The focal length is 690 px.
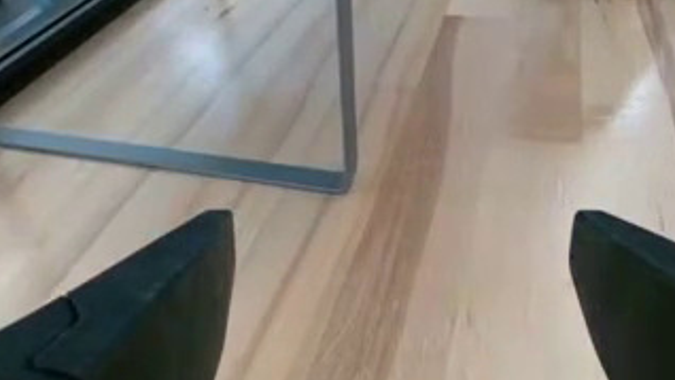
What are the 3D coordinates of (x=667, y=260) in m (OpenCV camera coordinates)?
(0.041, 0.009, 0.085)

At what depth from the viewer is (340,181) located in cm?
32.8

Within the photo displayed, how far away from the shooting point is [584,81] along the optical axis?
15.55 inches

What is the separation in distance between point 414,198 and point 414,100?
0.089 metres

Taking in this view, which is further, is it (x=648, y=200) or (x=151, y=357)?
(x=648, y=200)

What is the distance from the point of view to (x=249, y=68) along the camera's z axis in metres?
0.437

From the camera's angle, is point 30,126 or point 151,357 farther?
point 30,126

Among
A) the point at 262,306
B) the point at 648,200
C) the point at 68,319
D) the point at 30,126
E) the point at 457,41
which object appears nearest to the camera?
the point at 68,319

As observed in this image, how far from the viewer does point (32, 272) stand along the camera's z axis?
0.980ft

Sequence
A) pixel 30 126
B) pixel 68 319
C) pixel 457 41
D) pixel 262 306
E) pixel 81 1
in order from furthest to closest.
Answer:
pixel 81 1
pixel 457 41
pixel 30 126
pixel 262 306
pixel 68 319

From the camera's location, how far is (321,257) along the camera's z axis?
0.295 metres

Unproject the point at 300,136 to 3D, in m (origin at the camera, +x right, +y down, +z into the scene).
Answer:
(-0.020, -0.029, 0.371)

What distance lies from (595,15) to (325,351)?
33.1cm

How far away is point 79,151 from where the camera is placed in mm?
370

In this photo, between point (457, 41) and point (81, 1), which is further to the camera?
point (81, 1)

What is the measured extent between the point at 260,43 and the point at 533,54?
0.182m

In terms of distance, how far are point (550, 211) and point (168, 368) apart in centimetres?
25.5

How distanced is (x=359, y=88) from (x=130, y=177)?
142mm

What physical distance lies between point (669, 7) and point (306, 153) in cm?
29.2

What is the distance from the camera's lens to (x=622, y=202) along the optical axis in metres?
0.308

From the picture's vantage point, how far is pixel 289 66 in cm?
43.6

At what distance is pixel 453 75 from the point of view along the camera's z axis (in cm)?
41.3

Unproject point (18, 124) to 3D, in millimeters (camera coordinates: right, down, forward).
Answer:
(-187, -39, 401)
